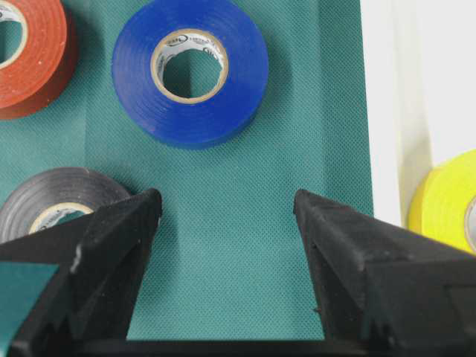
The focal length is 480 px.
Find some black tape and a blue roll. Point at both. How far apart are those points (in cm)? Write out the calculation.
Black tape: at (86, 187), depth ≈ 22.3 cm
Blue roll: at (167, 27), depth ≈ 23.1 cm
Difference in the image plane ≈ 8.5 cm
Depth difference = 23.1 − 22.3 = 0.8 cm
Total distance = √(difference in the image plane² + depth difference²) = √(8.5² + 0.8²) = 8.5 cm
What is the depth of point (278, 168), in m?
0.241
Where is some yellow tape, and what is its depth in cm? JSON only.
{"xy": [443, 200], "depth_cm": 21.6}
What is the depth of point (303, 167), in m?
0.241
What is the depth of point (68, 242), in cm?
10.1
